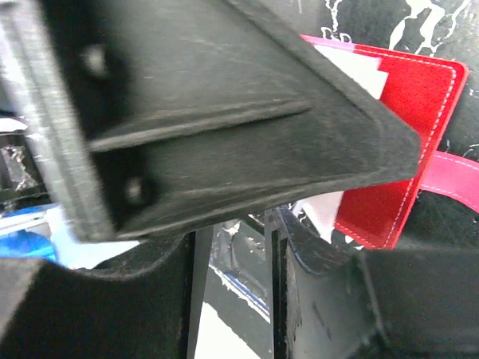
1. how far is the strap away from the gripper tips
I need it in mm. Roughly is fine. Number only.
108
